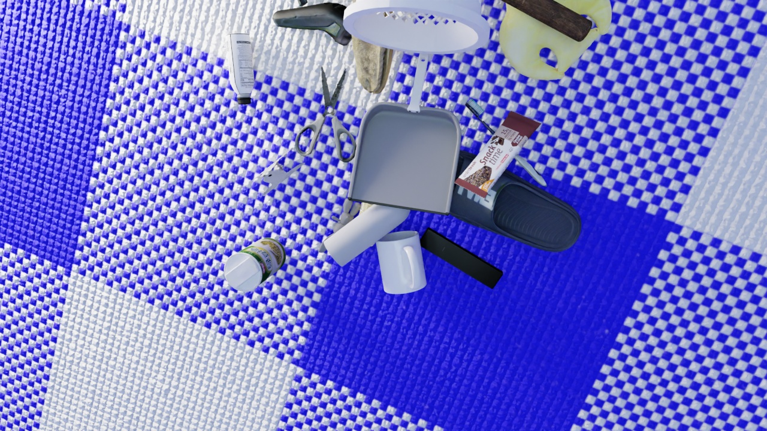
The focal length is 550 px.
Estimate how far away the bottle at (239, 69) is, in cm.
93.8
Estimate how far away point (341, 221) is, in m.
0.951
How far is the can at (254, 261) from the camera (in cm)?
95.9
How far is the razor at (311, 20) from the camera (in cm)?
89.8
